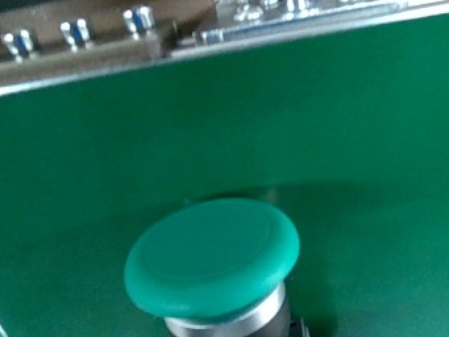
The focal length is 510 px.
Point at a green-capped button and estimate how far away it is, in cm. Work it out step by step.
Location: (210, 259)
Edges: (126, 288), (295, 232)
Apparent size = sqrt((295 - 126)^2 + (288 - 232)^2) = 178 px
Actual size: about 3.9 cm
Distance = focal length * actual size / apparent size = 510 * 3.9 / 178 = 11.2 cm
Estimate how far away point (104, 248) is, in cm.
13.7
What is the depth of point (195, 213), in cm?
12.7
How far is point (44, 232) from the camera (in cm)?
13.4
